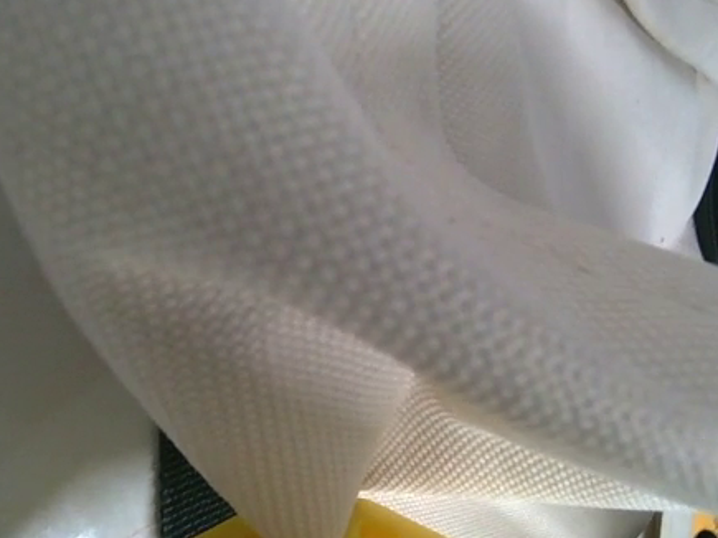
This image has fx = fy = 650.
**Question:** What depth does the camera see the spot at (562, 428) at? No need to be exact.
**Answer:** ~0.07 meters

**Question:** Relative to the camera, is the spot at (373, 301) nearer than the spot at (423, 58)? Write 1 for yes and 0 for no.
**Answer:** 1

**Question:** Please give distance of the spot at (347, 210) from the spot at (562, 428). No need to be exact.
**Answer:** ~0.03 meters

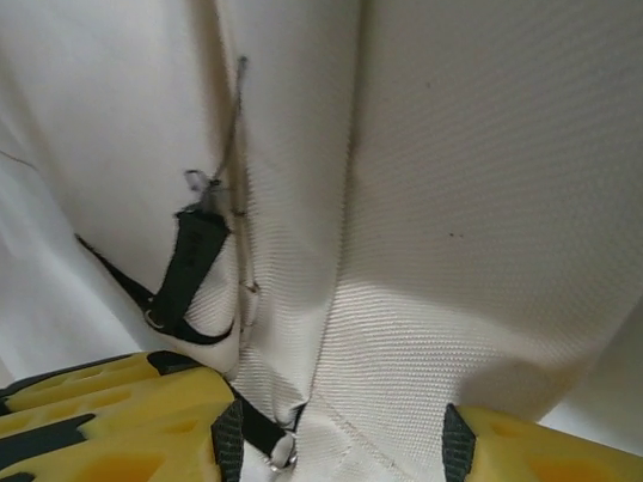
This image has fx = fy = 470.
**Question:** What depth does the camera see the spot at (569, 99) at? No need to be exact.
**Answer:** ~0.06 meters

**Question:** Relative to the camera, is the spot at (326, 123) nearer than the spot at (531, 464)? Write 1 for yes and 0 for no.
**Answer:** 0

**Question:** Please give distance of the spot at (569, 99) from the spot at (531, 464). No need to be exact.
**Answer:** ~0.05 meters

